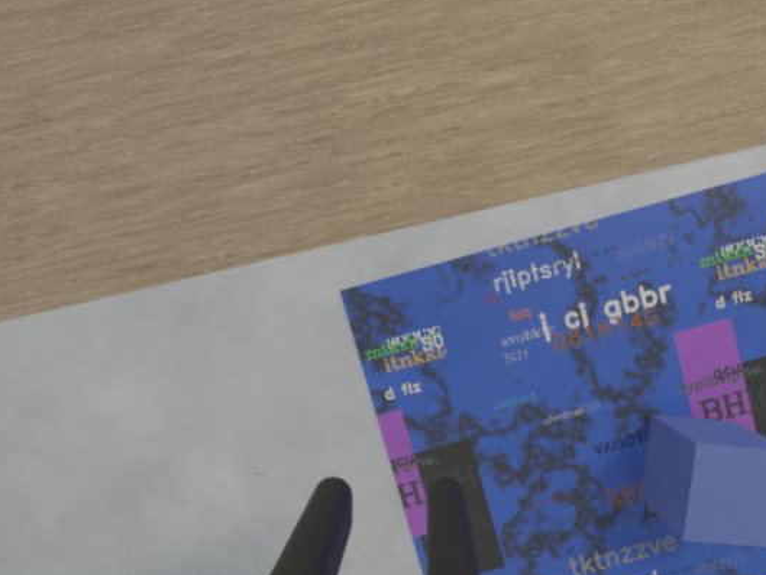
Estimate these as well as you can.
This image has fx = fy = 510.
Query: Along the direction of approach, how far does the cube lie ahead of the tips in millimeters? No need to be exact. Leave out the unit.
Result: 73
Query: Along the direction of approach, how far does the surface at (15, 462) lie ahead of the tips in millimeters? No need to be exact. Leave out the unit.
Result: 122
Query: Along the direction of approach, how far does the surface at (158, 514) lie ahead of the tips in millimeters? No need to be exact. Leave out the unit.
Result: 122
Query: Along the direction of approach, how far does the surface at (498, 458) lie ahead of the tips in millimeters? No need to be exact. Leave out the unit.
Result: 121
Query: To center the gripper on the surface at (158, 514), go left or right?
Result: left
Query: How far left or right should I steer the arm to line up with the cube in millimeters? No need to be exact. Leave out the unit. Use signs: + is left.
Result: -148
